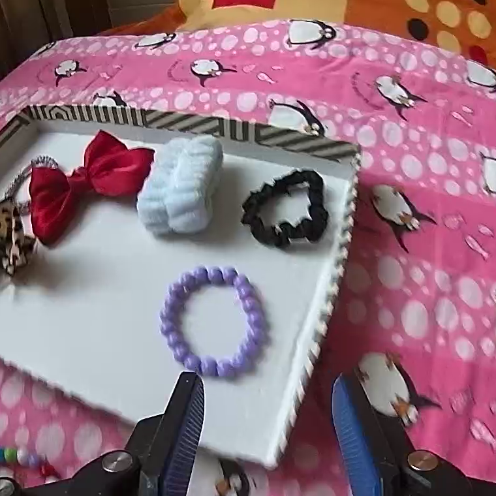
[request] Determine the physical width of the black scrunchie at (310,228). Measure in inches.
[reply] 2.3 inches
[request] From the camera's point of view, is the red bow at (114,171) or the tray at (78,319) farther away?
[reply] The red bow
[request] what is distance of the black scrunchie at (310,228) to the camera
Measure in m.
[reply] 0.260 meters
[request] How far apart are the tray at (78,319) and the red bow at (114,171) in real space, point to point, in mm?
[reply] 115 millimeters
